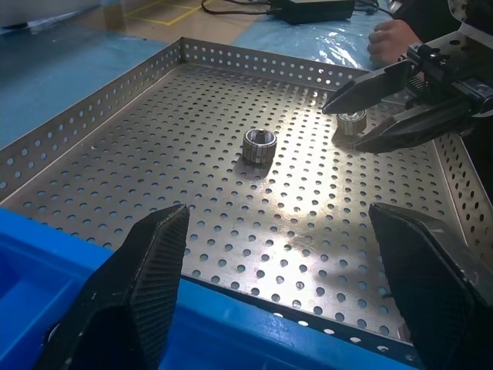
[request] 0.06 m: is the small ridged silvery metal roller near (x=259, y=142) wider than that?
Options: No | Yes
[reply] No
